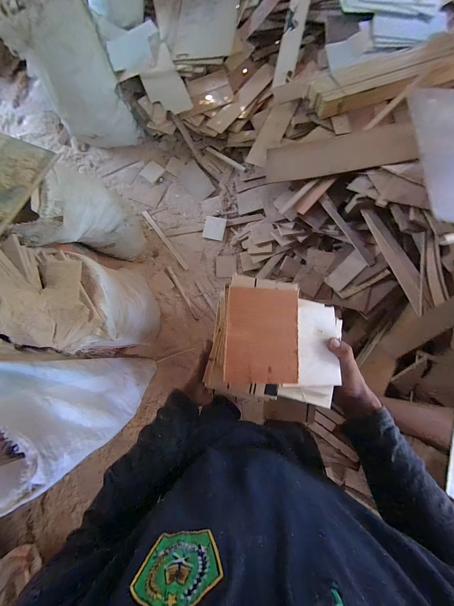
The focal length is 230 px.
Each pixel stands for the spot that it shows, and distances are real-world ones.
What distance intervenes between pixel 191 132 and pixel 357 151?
96.1 cm

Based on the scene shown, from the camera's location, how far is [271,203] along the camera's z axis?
4.070ft

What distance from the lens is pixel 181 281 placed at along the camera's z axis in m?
1.339

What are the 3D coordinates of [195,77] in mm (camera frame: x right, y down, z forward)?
(-199, -1401, 1416)

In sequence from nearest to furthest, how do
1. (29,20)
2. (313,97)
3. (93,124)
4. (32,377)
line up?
1. (32,377)
2. (29,20)
3. (313,97)
4. (93,124)

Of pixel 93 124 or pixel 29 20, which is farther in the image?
pixel 93 124

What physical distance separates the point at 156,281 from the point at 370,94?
142.5 centimetres

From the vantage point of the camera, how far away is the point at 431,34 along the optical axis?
1211mm

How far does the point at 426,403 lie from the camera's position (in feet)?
2.523

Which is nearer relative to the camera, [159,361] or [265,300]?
[265,300]

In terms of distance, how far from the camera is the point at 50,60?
1.054 m

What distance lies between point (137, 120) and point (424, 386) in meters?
1.974

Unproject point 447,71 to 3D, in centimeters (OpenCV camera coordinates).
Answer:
(112.0, -117.8, 116.0)

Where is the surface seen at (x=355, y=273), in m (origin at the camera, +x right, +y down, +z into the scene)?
(0.614, -0.143, 1.086)

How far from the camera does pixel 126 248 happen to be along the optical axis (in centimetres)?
120.0

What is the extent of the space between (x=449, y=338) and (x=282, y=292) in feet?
2.874

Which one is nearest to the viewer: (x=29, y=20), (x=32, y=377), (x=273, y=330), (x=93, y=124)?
(x=273, y=330)

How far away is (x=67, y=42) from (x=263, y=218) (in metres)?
1.179

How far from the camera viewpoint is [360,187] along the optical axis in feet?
3.462

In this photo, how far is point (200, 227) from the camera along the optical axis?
1.403m

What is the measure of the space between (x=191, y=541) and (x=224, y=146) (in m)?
1.663

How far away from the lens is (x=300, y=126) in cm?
128.3

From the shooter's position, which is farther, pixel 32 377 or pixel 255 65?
pixel 255 65
